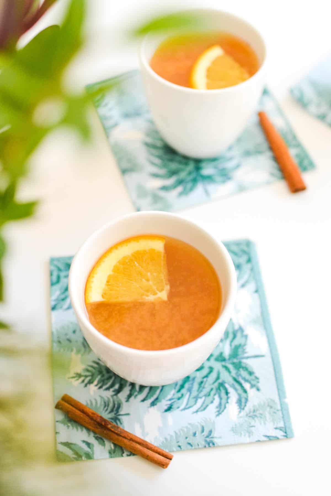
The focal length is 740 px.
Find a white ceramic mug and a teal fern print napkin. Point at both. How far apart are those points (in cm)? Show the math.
White ceramic mug: at (161, 358), depth ≈ 36.9 cm
Teal fern print napkin: at (185, 402), depth ≈ 42.2 cm
Gap across the image ≈ 3.5 cm
Depth gap = 42.2 - 36.9 = 5.3 cm
Straight-line distance = √(gap across the image² + depth gap²) = √(3.5² + 5.3²) = 6.4 cm
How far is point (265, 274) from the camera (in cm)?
47.7
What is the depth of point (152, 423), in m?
0.416
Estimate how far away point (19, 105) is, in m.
0.230
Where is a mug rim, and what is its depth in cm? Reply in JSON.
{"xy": [153, 353], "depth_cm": 36.7}
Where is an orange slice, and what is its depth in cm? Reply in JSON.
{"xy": [130, 272], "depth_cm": 41.4}
